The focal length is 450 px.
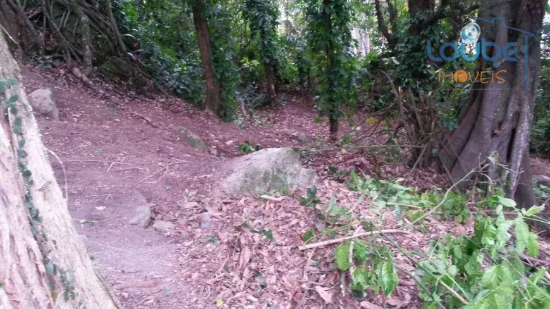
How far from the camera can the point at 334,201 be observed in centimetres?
438

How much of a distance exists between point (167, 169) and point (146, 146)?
2.67 ft

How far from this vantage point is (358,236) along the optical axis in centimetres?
357

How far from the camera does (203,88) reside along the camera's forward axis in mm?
10898

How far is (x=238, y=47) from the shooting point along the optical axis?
13547 millimetres

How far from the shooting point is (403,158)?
6.43m

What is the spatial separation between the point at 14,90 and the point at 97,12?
28.0 ft

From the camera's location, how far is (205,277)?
3.57 meters

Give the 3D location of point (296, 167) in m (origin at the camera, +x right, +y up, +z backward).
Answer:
(0.24, -0.15, -5.10)

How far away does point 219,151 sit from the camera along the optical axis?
780 cm

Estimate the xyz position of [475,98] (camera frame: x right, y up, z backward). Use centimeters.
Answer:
(272, 76, -618)

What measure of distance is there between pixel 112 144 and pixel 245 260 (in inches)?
119

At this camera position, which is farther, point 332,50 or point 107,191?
point 332,50

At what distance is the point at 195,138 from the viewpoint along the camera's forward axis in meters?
7.31

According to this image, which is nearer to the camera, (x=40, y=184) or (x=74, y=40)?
(x=40, y=184)

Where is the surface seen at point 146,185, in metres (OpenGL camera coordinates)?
(-1.39, -0.34, -4.92)

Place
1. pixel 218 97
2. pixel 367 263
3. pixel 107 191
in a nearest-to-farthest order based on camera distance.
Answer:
1. pixel 367 263
2. pixel 107 191
3. pixel 218 97

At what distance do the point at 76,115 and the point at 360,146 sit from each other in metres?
4.19

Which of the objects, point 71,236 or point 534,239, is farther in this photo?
point 534,239

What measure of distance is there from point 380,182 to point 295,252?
1.98m

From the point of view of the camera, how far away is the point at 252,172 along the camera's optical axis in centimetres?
486

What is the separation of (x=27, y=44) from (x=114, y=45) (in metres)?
1.84

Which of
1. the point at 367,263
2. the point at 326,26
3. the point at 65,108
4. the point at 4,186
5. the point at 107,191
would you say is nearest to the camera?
the point at 4,186
